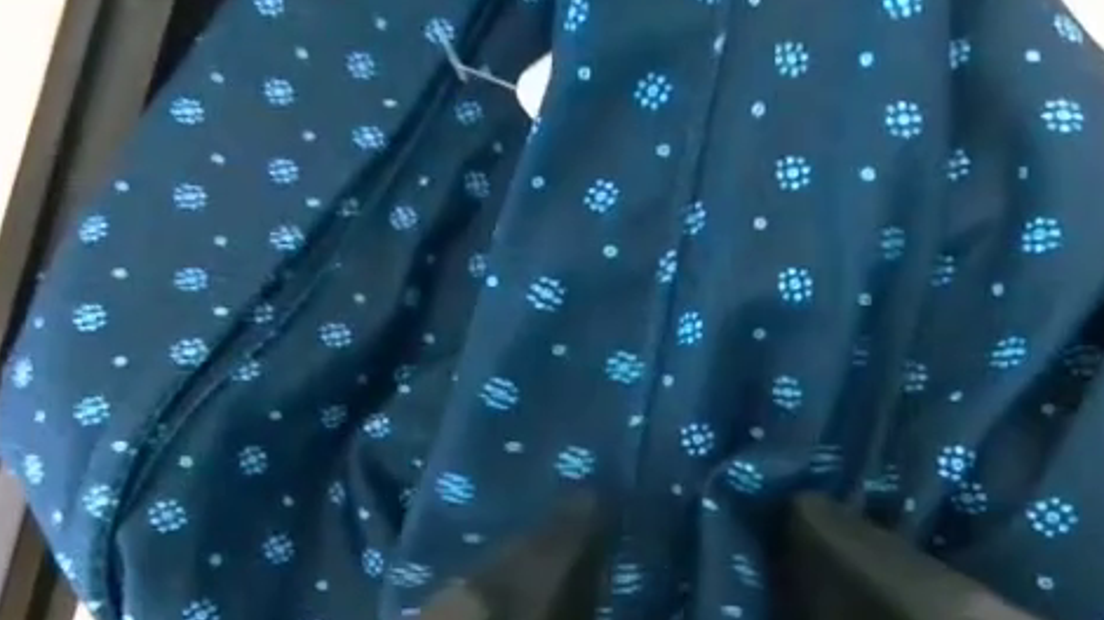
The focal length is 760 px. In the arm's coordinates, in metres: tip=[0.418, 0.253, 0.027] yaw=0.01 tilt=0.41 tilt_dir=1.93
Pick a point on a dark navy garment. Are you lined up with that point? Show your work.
Dark navy garment: pixel (853, 261)
Spot straight below the gripper: (703, 529)
Offset right in the picture ≈ 0.021 m
Offset up in the picture ≈ 0.037 m
Picture right, in the arm's axes = (cos(yaw), sin(yaw)) = (cos(0.01), sin(0.01)) = (1.000, 0.010)
Picture up, in the arm's axes = (-sin(yaw), cos(yaw)) = (-0.010, 1.000)
Move = offset right × picture right + offset up × picture up = 0.021 × (1.000, 0.010) + 0.037 × (-0.010, 1.000) = (0.021, 0.037) m
Target = tip + move = (0.418, 0.253) + (0.021, 0.037) = (0.439, 0.290) m
Length of the move = √(0.021² + 0.037²) = 0.043 m
Lined up (within 0.02 m)? 0.043 ≥ 0.02, so no
